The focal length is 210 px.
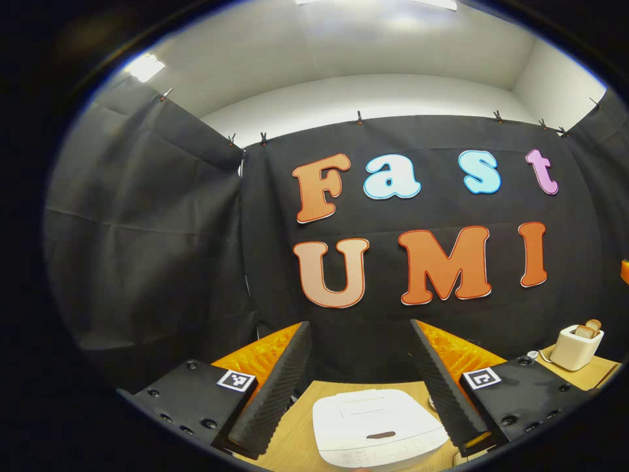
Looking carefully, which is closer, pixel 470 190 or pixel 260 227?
pixel 470 190

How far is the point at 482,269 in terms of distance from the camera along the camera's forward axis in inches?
21.79

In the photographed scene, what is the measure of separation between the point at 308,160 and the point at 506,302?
1.161 meters

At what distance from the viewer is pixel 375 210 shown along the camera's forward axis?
803 mm

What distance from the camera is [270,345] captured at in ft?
0.367

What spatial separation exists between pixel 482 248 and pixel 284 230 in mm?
851

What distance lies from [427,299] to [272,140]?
4.151 ft

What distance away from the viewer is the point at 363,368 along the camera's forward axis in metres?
0.691

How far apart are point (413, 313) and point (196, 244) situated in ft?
2.888

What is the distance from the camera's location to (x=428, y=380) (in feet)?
0.247

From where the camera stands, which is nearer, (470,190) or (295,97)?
(470,190)

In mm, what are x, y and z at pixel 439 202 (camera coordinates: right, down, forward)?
(467, -148, 679)

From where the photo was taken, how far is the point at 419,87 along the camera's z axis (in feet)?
3.787

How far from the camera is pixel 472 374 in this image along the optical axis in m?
0.049

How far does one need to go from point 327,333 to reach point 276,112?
6.109 ft

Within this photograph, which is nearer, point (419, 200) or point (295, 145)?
point (419, 200)

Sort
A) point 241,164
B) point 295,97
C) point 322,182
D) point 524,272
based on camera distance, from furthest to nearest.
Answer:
1. point 295,97
2. point 241,164
3. point 322,182
4. point 524,272

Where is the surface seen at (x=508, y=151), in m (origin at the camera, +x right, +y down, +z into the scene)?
(0.851, -0.464, 0.571)

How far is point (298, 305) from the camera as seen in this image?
0.912 metres

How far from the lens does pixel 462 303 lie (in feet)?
1.862

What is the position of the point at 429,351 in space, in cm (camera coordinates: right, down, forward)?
(6.0, 7.3, 8.6)

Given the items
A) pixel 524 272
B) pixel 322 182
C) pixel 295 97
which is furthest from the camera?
pixel 295 97

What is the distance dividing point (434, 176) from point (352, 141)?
1.512 feet
